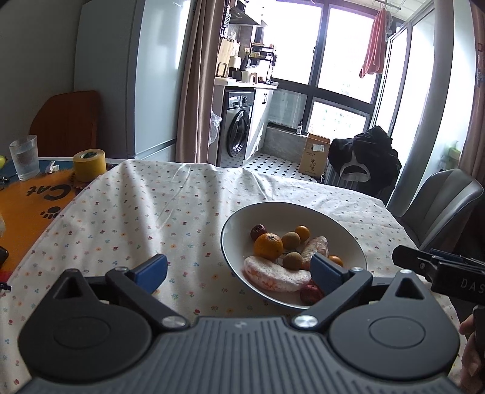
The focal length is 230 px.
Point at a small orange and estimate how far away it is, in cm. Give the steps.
Pixel: (268, 245)
Endpoints: (255, 241), (283, 250)
Span in the image = sqrt((283 - 255)^2 + (250 - 241)^2) = 29 px
True span ≈ 3.9 cm
Distance from the camera = focal length * true span / span in the image = 230 * 3.9 / 29 = 30.9 cm
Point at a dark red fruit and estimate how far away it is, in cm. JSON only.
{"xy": [310, 294], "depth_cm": 23.8}
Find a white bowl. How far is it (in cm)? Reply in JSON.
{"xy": [280, 218], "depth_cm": 36.0}
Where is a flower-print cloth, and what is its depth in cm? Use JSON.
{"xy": [142, 209], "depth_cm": 34.0}
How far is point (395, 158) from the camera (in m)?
1.012
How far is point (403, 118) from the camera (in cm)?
134.7
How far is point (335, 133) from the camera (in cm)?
259.7
